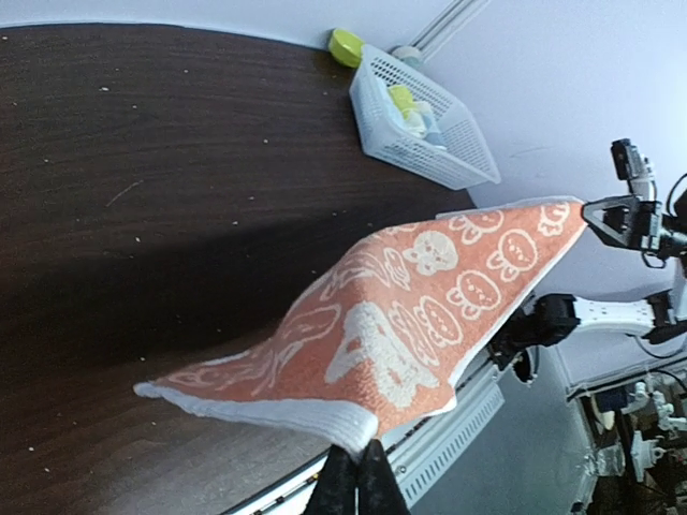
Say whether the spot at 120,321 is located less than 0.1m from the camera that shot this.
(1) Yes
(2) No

2

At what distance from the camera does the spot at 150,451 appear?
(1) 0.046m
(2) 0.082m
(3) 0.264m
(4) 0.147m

3

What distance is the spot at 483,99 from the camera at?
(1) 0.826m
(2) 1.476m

1

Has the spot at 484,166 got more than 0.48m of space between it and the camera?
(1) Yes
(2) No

1

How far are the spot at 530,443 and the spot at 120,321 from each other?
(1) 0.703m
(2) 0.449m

1

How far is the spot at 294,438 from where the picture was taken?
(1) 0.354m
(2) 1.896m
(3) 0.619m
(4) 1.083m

1

